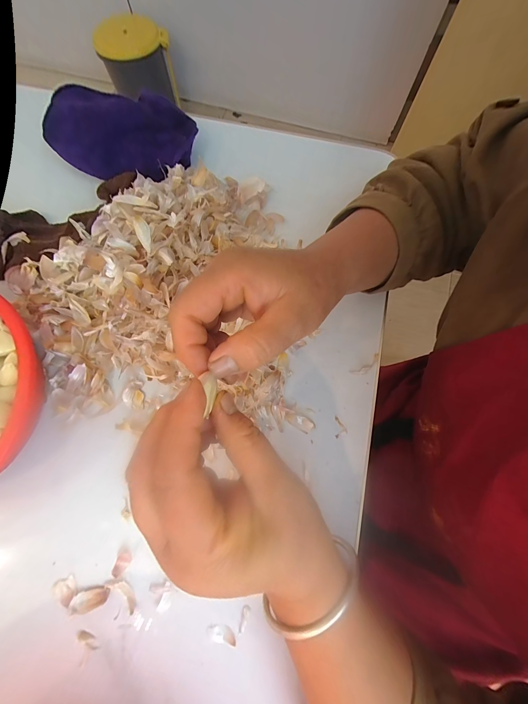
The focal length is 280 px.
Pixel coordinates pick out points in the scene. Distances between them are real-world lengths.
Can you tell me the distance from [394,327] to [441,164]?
0.901 meters

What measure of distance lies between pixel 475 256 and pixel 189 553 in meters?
0.283

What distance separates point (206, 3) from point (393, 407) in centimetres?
130.7

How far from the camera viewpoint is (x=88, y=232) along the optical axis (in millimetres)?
285

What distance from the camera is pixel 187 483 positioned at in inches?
4.67

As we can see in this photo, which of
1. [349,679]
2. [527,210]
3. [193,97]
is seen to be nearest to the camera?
[349,679]

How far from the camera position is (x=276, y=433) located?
271mm

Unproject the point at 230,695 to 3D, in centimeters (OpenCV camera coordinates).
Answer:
(-2.7, 27.3, 22.1)

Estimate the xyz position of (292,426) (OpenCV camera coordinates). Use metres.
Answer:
(0.028, 0.072, 0.272)

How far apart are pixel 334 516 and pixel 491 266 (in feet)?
0.793

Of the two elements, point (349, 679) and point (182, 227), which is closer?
point (349, 679)

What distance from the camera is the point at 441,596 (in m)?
0.351

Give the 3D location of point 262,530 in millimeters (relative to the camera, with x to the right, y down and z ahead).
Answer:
(-1, 85, 132)

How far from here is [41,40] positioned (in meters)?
1.204

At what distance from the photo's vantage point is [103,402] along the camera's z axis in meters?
0.272

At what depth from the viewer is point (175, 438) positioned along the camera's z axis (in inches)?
4.93

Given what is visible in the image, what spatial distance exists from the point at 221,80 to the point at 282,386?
1473mm

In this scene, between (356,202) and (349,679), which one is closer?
(349,679)

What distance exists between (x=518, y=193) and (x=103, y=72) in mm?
1854

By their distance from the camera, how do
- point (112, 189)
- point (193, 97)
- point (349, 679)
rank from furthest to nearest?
point (193, 97) > point (112, 189) > point (349, 679)

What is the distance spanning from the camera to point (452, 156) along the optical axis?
253mm

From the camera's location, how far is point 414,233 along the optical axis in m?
0.241

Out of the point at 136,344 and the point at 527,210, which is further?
the point at 136,344
